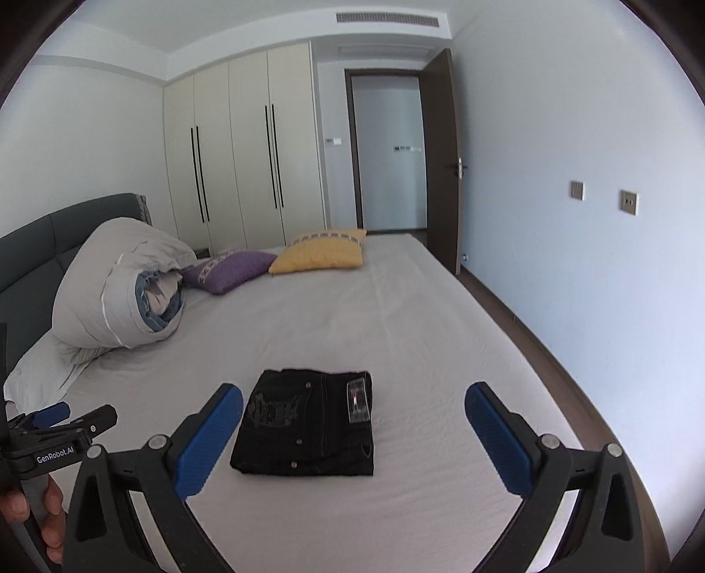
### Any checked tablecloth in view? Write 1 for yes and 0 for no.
0

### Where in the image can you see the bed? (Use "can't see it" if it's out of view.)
(397, 318)

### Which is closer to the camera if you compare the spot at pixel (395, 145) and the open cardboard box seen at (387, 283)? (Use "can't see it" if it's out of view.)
can't see it

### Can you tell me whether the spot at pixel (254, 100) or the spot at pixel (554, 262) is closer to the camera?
Measured from the camera, the closer of the spot at pixel (254, 100) and the spot at pixel (554, 262) is the spot at pixel (554, 262).

